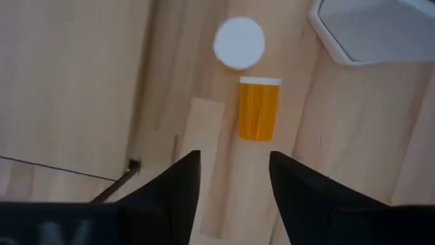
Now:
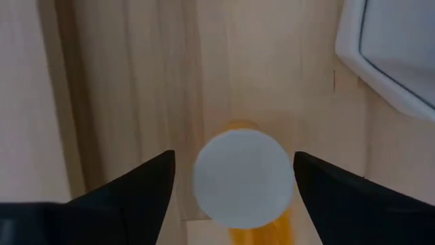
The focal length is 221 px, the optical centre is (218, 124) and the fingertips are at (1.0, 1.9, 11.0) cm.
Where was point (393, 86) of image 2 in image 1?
[330, 37]
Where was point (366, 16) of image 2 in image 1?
out of view
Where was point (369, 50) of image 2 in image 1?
[322, 12]
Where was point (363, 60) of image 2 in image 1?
[319, 20]
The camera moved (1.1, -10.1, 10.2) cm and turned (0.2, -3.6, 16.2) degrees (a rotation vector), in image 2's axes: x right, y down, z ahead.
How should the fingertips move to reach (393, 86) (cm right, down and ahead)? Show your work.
Same point in image 1: (330, 37)
Lens distortion: small
Without the rotation = (330, 37) rotated by (-0.2, 3.6, -16.2) degrees = (318, 5)
Parallax in y = 5 − 86 = -81 px
Pixels from centre = 5 − 124 = -119 px
Depth = (focal length × move down − pixels from centre × move ahead) / parallax = (221 × (-10.1) − (-119) × 10.2) / (-81) = (-2232.1 − (-1213.8)) / (-81) = -1018.3 / (-81) = 12.6 cm
Right of the camera = (x − centre x) × depth / focal length = (393 − 218) × 12.6 / 221 = 10.0 cm
Down from the camera = (y − centre y) × depth / focal length = (86 − 124) × 12.6 / 221 = -2.2 cm
From the fingertips = (right, down, depth) − fingertips = (10.0, -2.2, 12.6) − (1.0, 1.9, 11.0) = (9.0, -4.1, 1.6) cm
If I closed now, would that point be between the fingertips? no
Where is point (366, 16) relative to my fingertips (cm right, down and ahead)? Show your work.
Same point in image 1: out of view, so can't triangulate
Depth ≈ 11.0 cm
Right of the camera ≈ 7.5 cm
Down from the camera ≈ -5.5 cm
From the fingertips = (right, down, depth) − fingertips = (7.5, -5.5, 11.0) − (1.0, 1.9, 11.0) = (6.5, -7.4, 0.0) cm
If I closed now, would that point be between the fingertips? no
